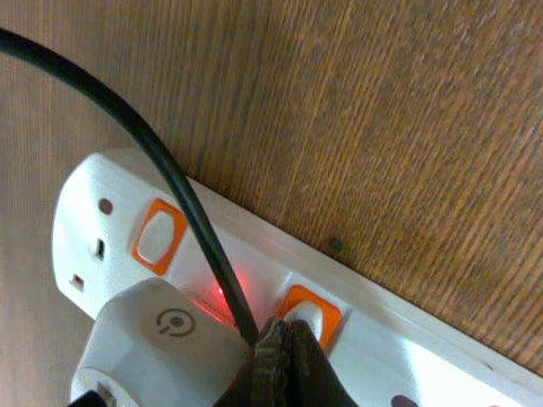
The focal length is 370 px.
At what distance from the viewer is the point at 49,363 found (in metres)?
0.260

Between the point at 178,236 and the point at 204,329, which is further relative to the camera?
the point at 178,236

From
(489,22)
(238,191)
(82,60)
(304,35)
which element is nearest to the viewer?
(489,22)

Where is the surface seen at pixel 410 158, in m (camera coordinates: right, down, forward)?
(0.039, -0.013, 0.102)

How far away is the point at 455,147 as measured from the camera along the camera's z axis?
95 mm

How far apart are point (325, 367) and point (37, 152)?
0.200 m

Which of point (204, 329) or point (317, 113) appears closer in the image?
point (204, 329)

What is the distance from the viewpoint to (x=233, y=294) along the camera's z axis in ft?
0.319

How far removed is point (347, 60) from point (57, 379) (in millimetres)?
282

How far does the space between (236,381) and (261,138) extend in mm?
83

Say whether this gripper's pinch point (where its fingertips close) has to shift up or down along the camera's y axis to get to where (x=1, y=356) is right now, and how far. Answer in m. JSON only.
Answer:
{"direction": "down", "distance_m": 0.088}

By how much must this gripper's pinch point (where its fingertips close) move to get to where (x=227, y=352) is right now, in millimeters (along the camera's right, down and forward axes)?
(-15, 2, -5)

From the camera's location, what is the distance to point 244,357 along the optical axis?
0.090 m

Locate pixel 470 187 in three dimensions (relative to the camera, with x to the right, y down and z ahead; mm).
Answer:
(54, -4, 96)

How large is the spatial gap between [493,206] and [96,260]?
5.33 inches

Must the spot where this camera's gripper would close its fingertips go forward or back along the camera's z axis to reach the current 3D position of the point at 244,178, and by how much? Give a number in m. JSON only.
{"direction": "forward", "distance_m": 0.039}

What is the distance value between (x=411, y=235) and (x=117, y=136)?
129 mm

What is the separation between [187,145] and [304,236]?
0.058 metres

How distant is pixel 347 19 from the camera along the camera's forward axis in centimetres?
10.2

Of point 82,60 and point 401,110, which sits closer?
point 401,110

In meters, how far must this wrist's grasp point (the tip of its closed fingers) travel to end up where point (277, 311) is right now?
0.013

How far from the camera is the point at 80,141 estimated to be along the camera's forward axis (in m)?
0.180

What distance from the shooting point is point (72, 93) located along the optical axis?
17.5cm

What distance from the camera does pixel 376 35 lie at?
0.099 metres

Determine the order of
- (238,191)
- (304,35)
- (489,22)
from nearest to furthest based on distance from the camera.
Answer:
(489,22) < (304,35) < (238,191)

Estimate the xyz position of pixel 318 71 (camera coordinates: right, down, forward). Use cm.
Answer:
(1.4, -4.0, 11.1)

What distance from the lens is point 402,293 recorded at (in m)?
0.112
